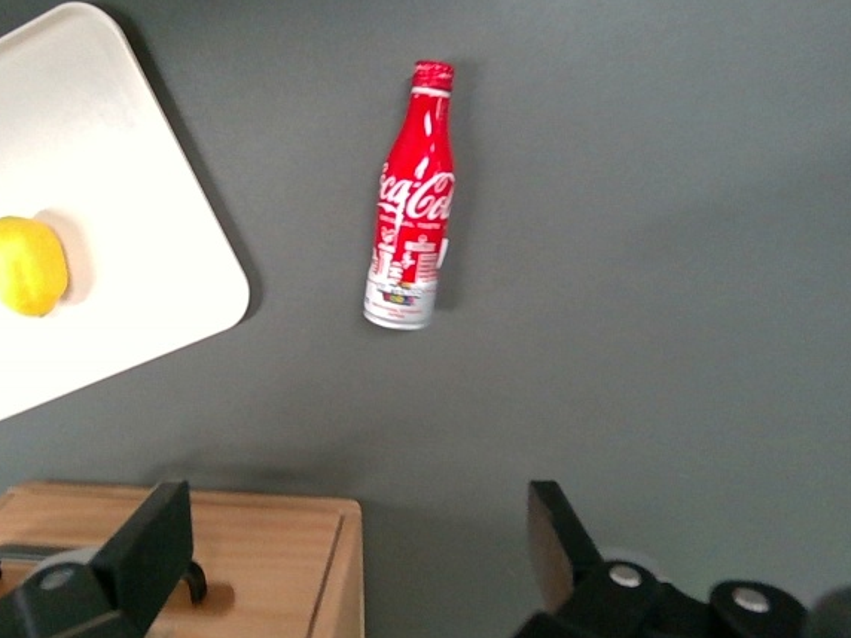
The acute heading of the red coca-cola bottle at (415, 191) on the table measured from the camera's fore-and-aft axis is 6°.
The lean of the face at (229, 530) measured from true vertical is 1°.
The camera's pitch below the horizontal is 72°.
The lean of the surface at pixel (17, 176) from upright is 90°.
